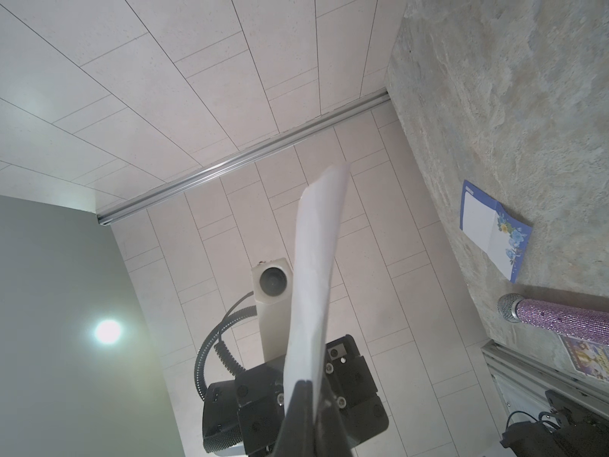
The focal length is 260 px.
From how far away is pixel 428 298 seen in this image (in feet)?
2.330

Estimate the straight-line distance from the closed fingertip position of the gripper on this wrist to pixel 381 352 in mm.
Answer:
705

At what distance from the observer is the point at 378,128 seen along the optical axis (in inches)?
30.47

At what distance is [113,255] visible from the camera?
77.6cm

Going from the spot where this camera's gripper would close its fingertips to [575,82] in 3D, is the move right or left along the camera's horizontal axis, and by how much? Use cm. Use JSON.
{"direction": "right", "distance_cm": 29.9}

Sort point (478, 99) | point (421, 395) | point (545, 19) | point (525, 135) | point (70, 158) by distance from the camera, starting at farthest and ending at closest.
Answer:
point (421, 395)
point (70, 158)
point (478, 99)
point (525, 135)
point (545, 19)

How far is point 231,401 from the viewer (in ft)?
0.790

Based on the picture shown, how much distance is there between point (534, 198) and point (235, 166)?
0.701m

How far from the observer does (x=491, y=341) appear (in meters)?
0.676

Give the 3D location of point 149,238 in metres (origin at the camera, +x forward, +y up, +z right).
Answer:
(0.802, -0.032, -0.479)

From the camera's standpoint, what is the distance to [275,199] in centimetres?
78.2

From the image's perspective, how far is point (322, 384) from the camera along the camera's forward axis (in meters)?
0.081

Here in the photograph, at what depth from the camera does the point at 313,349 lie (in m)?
0.091

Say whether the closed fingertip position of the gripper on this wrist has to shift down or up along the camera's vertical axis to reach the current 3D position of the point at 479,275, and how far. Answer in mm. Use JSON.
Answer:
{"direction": "down", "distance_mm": 50}

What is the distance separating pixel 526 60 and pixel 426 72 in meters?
0.231

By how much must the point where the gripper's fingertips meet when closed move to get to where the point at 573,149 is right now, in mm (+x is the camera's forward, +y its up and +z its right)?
(216, 144, 325)

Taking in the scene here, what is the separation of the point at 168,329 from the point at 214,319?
0.147 meters

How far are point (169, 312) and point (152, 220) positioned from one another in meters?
0.270

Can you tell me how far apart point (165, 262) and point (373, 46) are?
0.784 meters

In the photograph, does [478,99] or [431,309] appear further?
[431,309]

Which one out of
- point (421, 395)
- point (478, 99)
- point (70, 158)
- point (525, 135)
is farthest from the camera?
point (421, 395)

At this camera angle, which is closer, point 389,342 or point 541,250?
point 541,250

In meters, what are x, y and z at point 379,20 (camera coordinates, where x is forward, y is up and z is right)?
(0.539, 0.393, 0.154)

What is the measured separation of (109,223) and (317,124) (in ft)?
2.281

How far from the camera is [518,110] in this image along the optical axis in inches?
14.26

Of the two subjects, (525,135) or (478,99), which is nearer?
(525,135)

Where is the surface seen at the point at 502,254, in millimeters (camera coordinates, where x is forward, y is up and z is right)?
(477, -48, 380)
